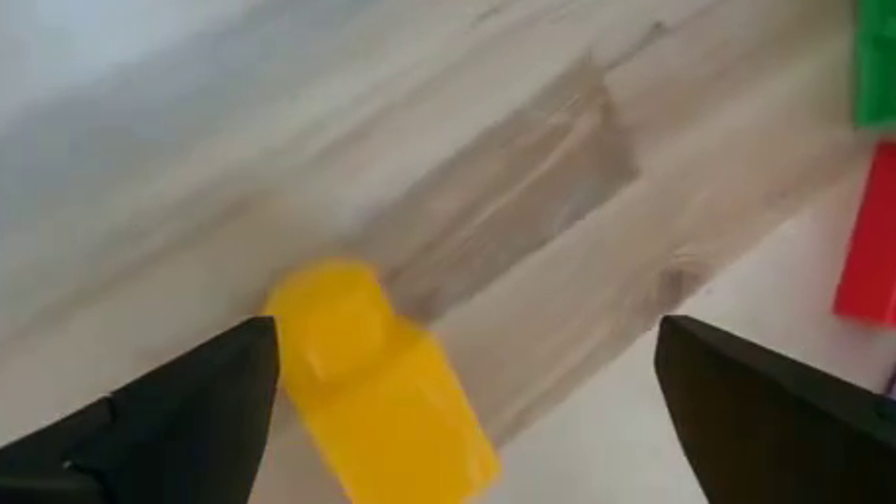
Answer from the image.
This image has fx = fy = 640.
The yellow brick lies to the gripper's left.
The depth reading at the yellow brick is 130 millimetres.
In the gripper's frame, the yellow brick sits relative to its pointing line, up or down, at 20 millimetres down.
